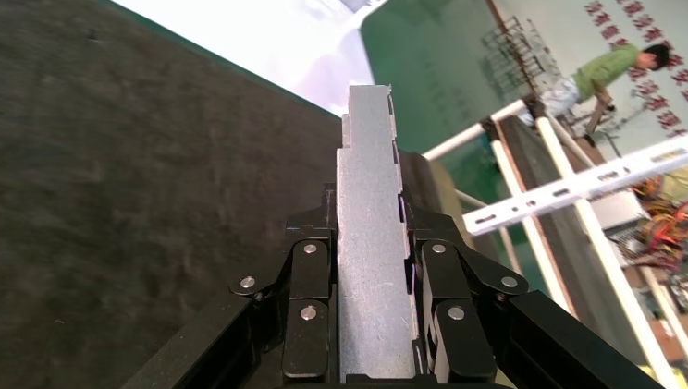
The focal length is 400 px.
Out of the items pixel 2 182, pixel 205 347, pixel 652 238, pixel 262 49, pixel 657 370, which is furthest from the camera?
pixel 652 238

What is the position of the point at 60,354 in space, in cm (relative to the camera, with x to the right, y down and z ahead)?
(-8.2, 4.7, 11.5)

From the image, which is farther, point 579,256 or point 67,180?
point 579,256

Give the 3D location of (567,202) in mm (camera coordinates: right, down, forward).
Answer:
(251, 9, 450)

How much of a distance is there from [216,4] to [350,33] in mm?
289

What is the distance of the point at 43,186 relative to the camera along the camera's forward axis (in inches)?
5.21

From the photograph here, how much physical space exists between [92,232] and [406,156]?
0.27 m

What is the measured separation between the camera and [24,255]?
120 millimetres

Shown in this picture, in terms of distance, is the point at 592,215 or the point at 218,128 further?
the point at 592,215

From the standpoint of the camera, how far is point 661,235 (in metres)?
1.03

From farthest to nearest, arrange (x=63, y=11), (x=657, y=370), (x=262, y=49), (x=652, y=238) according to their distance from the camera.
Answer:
1. (x=652, y=238)
2. (x=657, y=370)
3. (x=262, y=49)
4. (x=63, y=11)

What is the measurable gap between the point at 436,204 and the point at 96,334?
0.904 feet

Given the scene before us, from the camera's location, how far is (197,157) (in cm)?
18.6

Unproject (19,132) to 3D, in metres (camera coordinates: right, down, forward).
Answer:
(-0.109, -0.021, 0.134)

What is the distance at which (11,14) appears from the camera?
150mm

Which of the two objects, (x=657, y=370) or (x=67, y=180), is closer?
(x=67, y=180)

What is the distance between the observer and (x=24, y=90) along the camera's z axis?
5.57 inches

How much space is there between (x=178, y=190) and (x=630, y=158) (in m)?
0.45

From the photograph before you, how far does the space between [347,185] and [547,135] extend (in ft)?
3.05

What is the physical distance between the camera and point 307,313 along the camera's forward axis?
9.7 centimetres

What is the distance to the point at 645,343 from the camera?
730 mm

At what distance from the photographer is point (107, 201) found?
0.15 m

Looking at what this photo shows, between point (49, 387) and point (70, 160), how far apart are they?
75 millimetres
